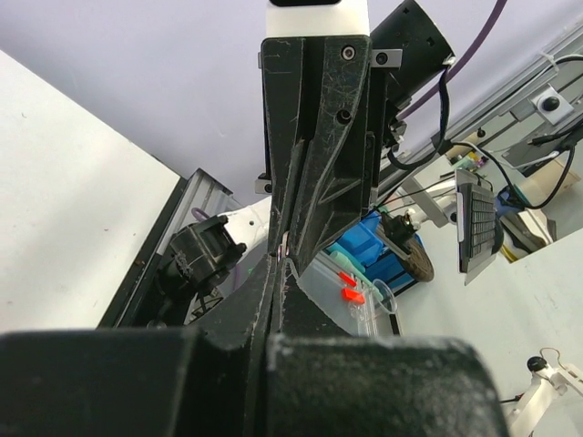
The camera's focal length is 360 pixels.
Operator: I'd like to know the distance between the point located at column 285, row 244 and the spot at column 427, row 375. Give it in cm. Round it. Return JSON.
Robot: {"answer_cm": 13}
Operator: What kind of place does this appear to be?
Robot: It looks like a robotics lab or workshop with white surfaces and plenty of equipment and cables.
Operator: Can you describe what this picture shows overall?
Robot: A tilted view from a robot's gripper shows its dark jaws at the bottom edge, with another black gripper reaching down from the top so that their tips meet near the middle. Behind them are a white surface, more robot parts, cables and a clutter of items including something blue and some small red pieces.
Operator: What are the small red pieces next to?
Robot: A blue container-like object
